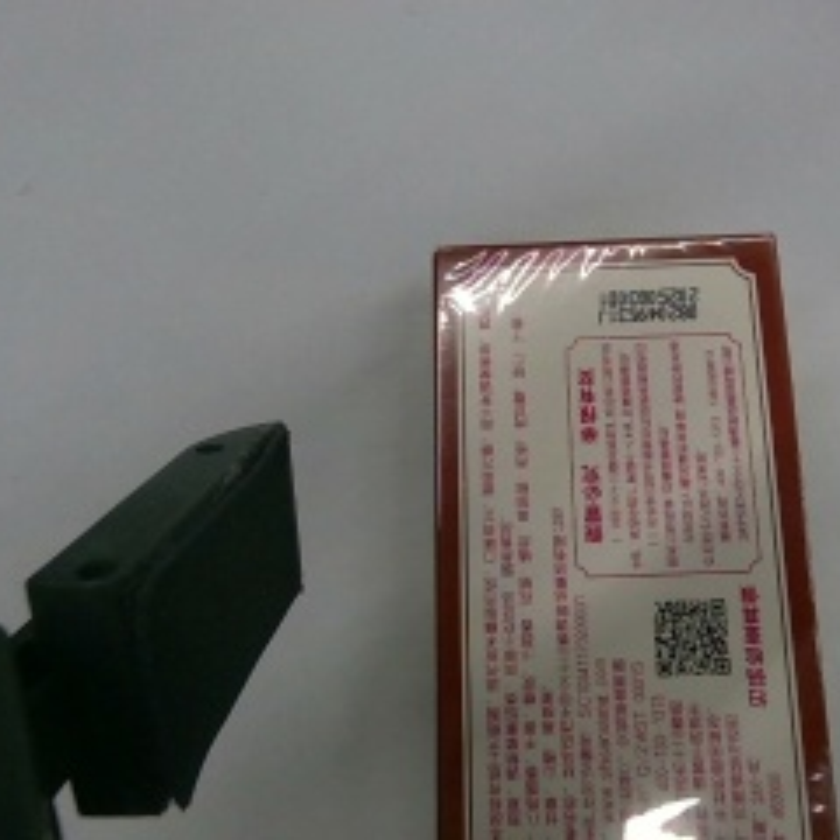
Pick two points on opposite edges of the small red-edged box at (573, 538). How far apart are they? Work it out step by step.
Real size ≈ 5.7 cm
Opposite edges: (440, 539), (804, 537)
Size in the image = √((804 − 440)² + (539 − 537)²) = 364 px
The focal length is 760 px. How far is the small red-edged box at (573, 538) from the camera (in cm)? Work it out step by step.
Depth = focal length × real size / size in the image = 760 × 5.7 / 364 = 11.9 cm
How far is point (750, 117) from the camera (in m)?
0.163
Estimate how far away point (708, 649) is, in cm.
11.6
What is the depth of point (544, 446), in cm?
12.5
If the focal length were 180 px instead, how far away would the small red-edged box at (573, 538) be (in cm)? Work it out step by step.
Depth = focal length × real size / size in the image = 180 × 5.7 / 364 = 2.8 cm
